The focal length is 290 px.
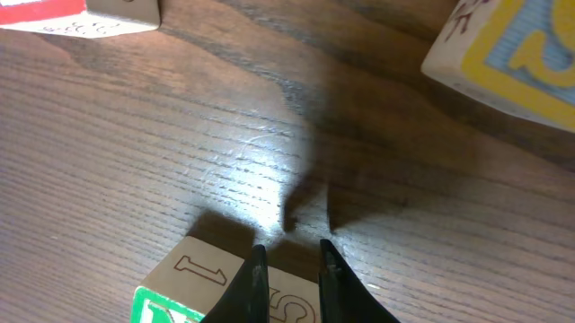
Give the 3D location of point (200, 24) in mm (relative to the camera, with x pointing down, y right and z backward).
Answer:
(-44, -27, -94)

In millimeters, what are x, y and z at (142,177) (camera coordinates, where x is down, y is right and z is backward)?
(7, -57, -117)

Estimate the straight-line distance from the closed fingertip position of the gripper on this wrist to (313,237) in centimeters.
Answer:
1.9

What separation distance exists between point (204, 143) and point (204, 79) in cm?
2.3

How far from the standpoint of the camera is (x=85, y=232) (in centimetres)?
13.2

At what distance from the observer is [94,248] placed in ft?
0.441

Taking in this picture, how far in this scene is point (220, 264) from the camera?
11.0 cm

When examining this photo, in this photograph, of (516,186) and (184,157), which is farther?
(184,157)

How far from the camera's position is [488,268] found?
9.8cm

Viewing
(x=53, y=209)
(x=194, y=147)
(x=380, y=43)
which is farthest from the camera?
(x=53, y=209)

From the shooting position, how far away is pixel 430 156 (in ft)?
0.300

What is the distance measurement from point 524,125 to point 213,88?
96 mm

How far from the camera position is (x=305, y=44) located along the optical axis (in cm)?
8.9

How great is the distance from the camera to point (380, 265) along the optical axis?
10.6cm

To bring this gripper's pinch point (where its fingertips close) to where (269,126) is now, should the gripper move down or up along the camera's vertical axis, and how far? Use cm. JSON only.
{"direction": "up", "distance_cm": 4.6}

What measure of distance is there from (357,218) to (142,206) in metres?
0.087

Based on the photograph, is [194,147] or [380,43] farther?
[194,147]

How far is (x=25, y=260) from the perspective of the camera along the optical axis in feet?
0.482

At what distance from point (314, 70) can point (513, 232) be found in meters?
0.083

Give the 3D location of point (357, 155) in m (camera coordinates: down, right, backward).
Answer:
(-0.001, 0.024, -0.096)

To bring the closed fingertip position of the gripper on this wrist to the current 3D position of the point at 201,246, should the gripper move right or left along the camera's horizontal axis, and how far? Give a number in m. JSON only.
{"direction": "left", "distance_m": 0.033}

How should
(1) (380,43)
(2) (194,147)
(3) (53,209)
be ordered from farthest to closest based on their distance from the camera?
(3) (53,209) > (2) (194,147) > (1) (380,43)

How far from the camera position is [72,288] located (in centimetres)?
14.6

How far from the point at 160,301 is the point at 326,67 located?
0.298ft

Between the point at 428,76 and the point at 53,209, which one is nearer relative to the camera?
the point at 428,76

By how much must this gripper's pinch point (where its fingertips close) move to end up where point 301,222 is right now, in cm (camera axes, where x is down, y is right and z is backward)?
(-1.2, 0.6, -1.3)
